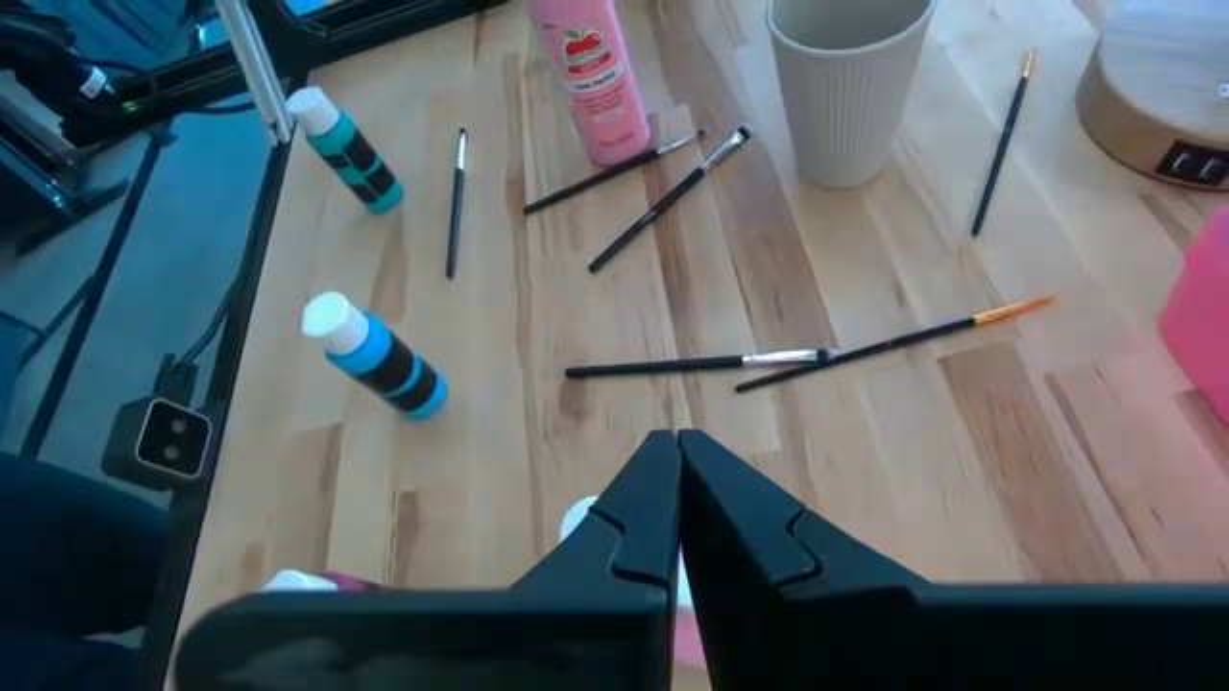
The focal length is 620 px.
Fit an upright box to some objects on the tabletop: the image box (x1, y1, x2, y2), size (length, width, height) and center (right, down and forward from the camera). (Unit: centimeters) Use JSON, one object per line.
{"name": "blue paint bottle", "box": [301, 292, 447, 420], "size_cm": [3.0, 3.0, 9.9], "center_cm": [-12.9, 1.2, 35.4]}

